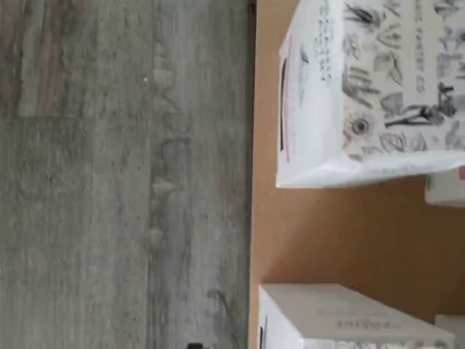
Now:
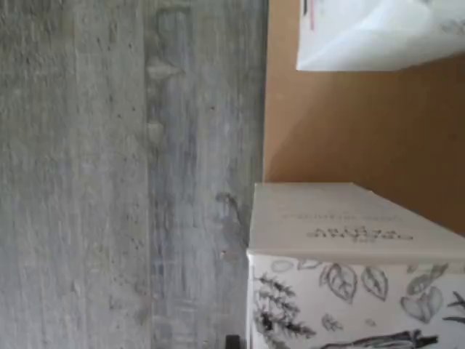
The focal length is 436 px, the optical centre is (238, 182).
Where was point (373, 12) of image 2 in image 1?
[328, 162]
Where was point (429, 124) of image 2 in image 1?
[381, 230]
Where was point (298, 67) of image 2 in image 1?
[277, 185]
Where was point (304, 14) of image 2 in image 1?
[281, 150]
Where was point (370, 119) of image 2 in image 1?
[335, 226]
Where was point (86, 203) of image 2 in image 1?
[91, 302]
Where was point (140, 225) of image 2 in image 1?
[139, 322]
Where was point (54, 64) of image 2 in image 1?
[73, 182]
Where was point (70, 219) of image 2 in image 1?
[75, 318]
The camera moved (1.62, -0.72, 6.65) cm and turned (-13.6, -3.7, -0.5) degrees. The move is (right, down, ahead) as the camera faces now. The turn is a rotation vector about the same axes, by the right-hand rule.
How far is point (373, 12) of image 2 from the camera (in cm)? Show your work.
Match in image 1: (328, 162)
Lens distortion: small
Corrected for the turn = (328, 162) rotated by (13.6, 3.7, 0.5) degrees = (363, 55)
Shift in y = 55 - 12 = 43 px
Pixels from centre = 55 - 182 = -127 px
Depth = (focal length * move down - pixels from centre * move ahead) / shift = (436 * (-0.72) - (-127) * 6.65) / 43 = (-313.92 - (-844.55)) / 43 = 530.63 / 43 = 12.3 cm
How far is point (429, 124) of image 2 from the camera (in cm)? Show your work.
Match in image 1: (381, 230)
Lens distortion: small
Corrected for the turn = (381, 230) rotated by (13.6, 3.7, 0.5) degrees = (413, 127)
Shift in x = 413 - 429 = -16 px
Pixels from centre = 413 - 238 = 175 px
Depth = (focal length * move right - pixels from centre * move ahead) / shift = (436 * 1.62 - 175 * 6.65) / (-16) = (706.32 - 1163.75) / (-16) = -457.43 / (-16) = 28.6 cm
